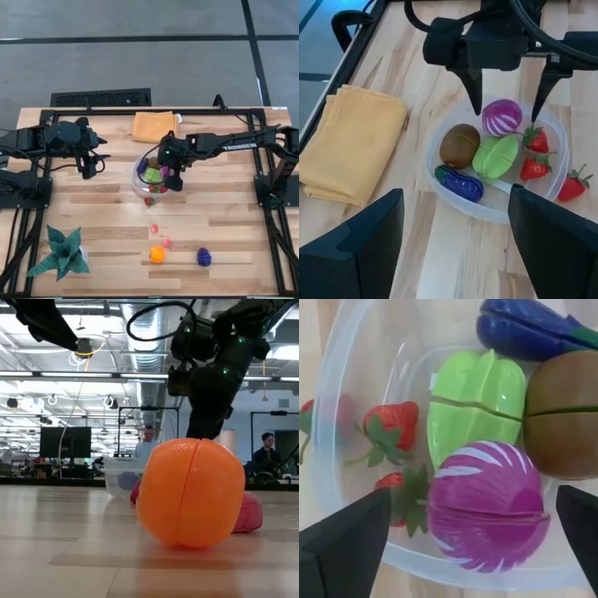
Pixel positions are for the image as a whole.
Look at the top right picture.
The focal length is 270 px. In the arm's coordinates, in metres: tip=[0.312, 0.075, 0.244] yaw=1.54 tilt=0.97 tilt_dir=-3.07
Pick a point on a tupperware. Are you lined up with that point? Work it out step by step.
Tupperware: at (454, 198)
Where the gripper would land if lowered vertically: (470, 291)
Offset right in the image ≈ -0.011 m
Offset up in the image ≈ 0.093 m
Image right, in the arm's axes = (cos(yaw), sin(yaw)) = (cos(1.54), sin(1.54)) = (0.031, 1.000)
Image up, in the arm's axes = (-sin(yaw), cos(yaw)) = (-1.000, 0.031)
Move = offset right × image right + offset up × image up = -0.011 × (0.031, 1.000) + 0.093 × (-1.000, 0.031) = (-0.093, -0.008) m
Target = tip + move = (0.312, 0.075) + (-0.093, -0.008) = (0.219, 0.067) m
Length of the move = √((-0.093)² + (-0.008)²) = 0.093 m
Lined up (within 0.02 m)? 0.093 ≥ 0.02, so no
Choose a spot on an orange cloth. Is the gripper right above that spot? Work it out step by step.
Orange cloth: at (351, 143)
Where the gripper would land if lowered vertically: (470, 291)
Offset right in the image ≈ -0.165 m
Offset up in the image ≈ 0.205 m
Image right, in the arm's axes = (cos(yaw), sin(yaw)) = (cos(1.54), sin(1.54)) = (0.031, 1.000)
Image up, in the arm's axes = (-sin(yaw), cos(yaw)) = (-1.000, 0.031)
Move = offset right × image right + offset up × image up = -0.165 × (0.031, 1.000) + 0.205 × (-1.000, 0.031) = (-0.210, -0.159) m
Target = tip + move = (0.312, 0.075) + (-0.210, -0.159) = (0.102, -0.084) m
Length of the move = √((-0.210)² + (-0.159)²) = 0.263 m
Lined up (within 0.02 m)? 0.263 ≥ 0.02, so no
